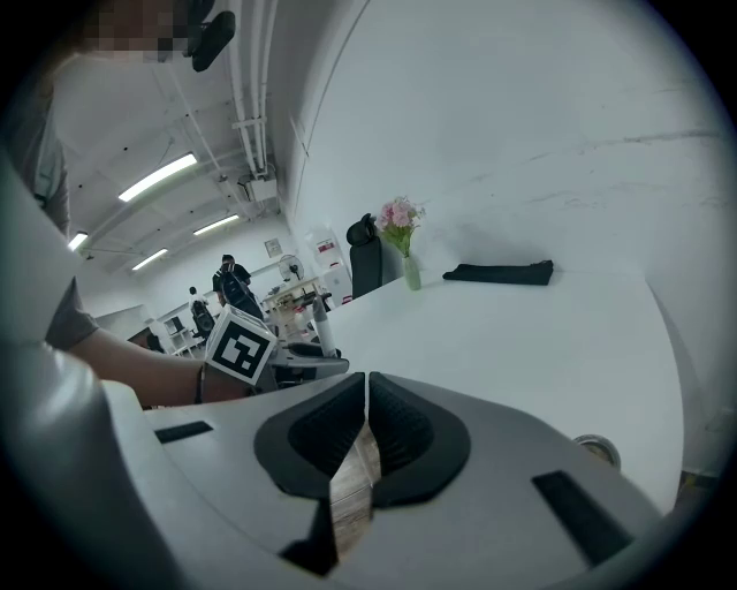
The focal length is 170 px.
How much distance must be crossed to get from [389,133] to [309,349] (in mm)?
913

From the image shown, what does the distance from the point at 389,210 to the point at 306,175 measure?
1.92 meters

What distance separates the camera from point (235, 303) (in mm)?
1973

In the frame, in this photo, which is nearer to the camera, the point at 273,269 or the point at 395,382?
the point at 395,382

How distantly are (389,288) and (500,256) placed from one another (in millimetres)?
459

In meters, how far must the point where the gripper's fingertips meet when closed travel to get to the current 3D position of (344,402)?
0.03

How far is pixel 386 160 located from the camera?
2.444ft

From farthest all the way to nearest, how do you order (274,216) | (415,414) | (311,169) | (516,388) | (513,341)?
(274,216)
(311,169)
(513,341)
(516,388)
(415,414)

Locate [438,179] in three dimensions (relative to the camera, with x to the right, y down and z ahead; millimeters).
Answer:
(255, -425, 576)

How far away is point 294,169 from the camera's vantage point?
6.983ft

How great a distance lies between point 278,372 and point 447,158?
0.76 m

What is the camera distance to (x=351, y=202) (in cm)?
121.2

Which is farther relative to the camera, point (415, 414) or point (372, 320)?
point (372, 320)

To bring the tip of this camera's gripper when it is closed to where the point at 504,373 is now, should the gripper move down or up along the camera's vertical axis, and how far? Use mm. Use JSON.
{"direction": "down", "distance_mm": 63}

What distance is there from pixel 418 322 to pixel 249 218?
18.914 feet

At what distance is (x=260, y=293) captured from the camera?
4.59 m

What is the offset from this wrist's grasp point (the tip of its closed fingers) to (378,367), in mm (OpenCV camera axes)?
(20, 91, 207)

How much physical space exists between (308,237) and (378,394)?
1.93 m

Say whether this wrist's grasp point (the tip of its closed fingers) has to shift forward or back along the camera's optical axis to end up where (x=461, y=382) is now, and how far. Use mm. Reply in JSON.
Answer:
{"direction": "forward", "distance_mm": 110}

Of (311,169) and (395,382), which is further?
(311,169)

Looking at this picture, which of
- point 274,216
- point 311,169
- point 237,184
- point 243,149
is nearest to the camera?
point 311,169

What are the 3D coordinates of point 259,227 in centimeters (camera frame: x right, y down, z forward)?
(-330.8, -187.3, 450.6)

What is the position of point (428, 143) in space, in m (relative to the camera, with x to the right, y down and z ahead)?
(0.217, -0.552, 0.522)

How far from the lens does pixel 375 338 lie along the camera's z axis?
41.6 centimetres

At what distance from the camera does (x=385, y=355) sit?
0.34m

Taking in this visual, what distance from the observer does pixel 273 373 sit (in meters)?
0.19

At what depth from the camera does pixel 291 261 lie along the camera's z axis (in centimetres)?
424.0
